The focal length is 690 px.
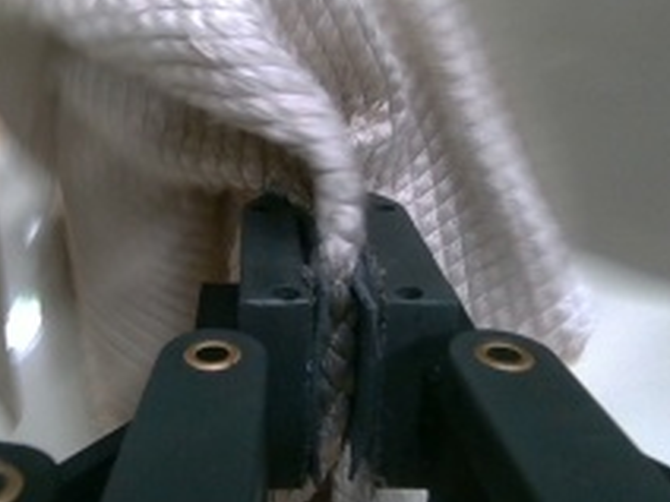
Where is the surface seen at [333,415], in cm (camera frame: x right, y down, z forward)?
(-0.1, 2.1, 9.1)

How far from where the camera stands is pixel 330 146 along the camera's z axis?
0.093 m

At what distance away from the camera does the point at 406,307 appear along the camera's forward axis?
81 millimetres

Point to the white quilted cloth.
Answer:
(244,99)

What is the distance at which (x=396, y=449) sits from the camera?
0.279 ft

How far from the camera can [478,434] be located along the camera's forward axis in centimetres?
6.7

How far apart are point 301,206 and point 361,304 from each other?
22mm

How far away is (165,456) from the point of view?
0.189 feet

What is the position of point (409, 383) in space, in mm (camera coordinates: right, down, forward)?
(8, 15, 83)

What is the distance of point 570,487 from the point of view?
5.8 cm

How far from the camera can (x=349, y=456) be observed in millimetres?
91

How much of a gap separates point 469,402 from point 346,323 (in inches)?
0.97

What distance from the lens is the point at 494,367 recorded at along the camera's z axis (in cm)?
7.2

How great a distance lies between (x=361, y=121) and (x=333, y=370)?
47 millimetres
